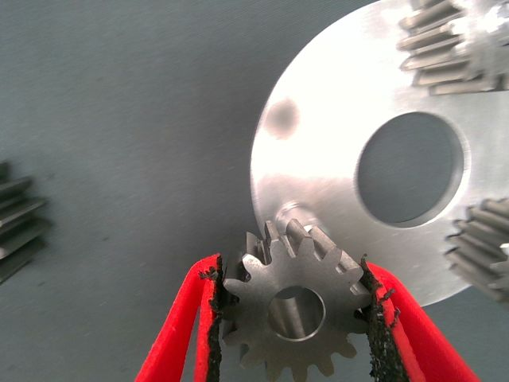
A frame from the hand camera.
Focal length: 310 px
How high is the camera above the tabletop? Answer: The camera is at 137 mm.
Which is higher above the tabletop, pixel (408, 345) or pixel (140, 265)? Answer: Pixel (408, 345) is higher.
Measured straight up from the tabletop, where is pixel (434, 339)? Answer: Its height is 86 mm.
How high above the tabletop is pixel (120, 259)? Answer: It's 0 mm up.
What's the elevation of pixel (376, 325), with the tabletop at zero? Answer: Its height is 73 mm.
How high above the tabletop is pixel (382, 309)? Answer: Its height is 73 mm.
